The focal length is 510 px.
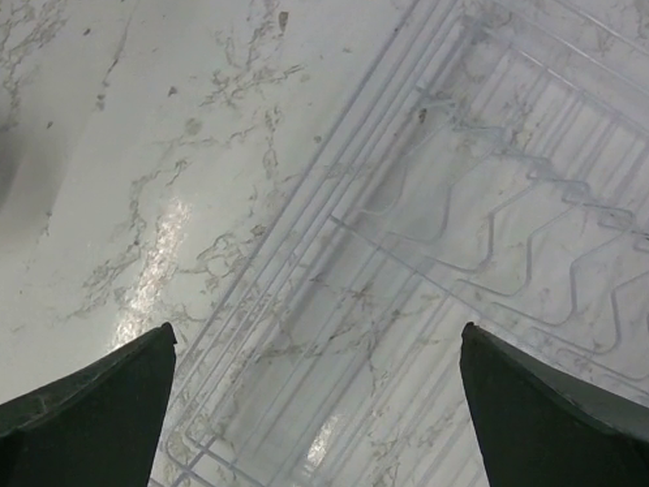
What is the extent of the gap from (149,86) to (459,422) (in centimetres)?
35.0

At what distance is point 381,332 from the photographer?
382mm

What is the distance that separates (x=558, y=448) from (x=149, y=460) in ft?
0.314

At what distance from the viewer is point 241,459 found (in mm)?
383

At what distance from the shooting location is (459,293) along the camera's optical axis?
0.380 meters

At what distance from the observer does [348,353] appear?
38.3 cm

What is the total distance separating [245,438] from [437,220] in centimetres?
22.1

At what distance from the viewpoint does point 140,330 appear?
0.392m

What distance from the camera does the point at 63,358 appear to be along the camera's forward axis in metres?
0.394

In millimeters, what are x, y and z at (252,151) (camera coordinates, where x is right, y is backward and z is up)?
(-55, -394, 70)

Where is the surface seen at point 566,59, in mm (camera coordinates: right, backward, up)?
(180, -385, 137)

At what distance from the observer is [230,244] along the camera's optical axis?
15.41 inches

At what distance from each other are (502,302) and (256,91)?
245 mm

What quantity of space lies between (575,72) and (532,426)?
1.182 ft

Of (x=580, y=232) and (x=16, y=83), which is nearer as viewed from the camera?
(x=580, y=232)

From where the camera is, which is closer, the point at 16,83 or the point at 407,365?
the point at 407,365

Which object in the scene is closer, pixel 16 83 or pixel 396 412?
pixel 396 412

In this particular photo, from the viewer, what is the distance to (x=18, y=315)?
397 mm

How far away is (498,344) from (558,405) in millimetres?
38

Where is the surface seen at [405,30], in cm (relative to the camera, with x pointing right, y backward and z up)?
(6.2, -39.3, 16.0)

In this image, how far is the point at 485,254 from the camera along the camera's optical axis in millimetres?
381
